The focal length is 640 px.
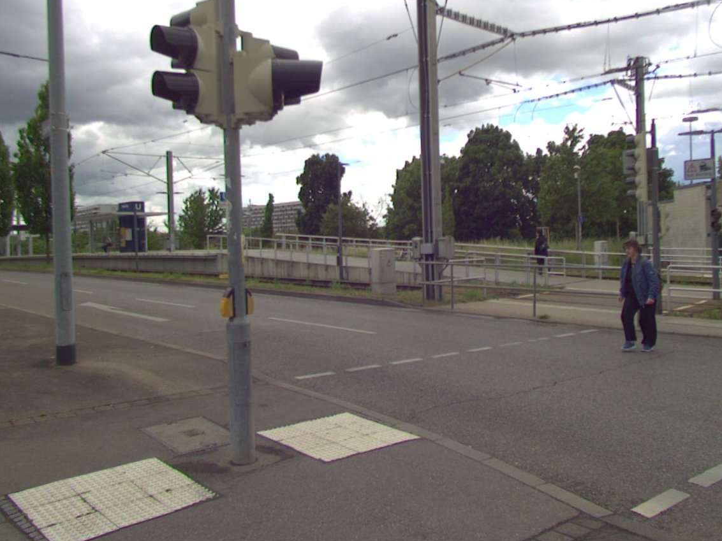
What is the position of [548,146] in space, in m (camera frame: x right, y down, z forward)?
(15.83, -10.19, 53.10)

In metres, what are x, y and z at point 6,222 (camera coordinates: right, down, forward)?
(-24.91, -3.30, 44.90)

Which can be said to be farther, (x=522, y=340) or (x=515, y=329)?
(x=515, y=329)

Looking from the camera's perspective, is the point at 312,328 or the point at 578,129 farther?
the point at 578,129

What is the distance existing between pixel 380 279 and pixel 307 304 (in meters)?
2.05

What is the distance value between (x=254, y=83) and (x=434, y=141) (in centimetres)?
1139

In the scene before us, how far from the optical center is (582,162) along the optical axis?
3473 cm

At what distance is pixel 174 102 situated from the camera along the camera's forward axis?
13.3 feet

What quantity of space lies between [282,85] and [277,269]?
25.7 m

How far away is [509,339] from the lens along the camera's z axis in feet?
32.1

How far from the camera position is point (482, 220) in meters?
52.1

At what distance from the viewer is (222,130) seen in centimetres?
409

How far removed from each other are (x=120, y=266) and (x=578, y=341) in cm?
3808

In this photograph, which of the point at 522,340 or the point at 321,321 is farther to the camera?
the point at 321,321

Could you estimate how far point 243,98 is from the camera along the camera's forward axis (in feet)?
13.2

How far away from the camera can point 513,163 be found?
5020 cm

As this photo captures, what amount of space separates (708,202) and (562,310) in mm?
17657

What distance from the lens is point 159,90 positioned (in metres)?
4.02

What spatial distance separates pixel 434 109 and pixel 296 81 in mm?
11433

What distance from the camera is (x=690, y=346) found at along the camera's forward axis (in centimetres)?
925

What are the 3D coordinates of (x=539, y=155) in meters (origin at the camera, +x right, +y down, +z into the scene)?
(14.54, -9.18, 51.24)

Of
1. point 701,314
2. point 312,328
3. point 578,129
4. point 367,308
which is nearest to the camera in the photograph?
point 312,328

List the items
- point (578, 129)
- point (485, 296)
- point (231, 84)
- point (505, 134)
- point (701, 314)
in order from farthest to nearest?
point (505, 134), point (578, 129), point (485, 296), point (701, 314), point (231, 84)
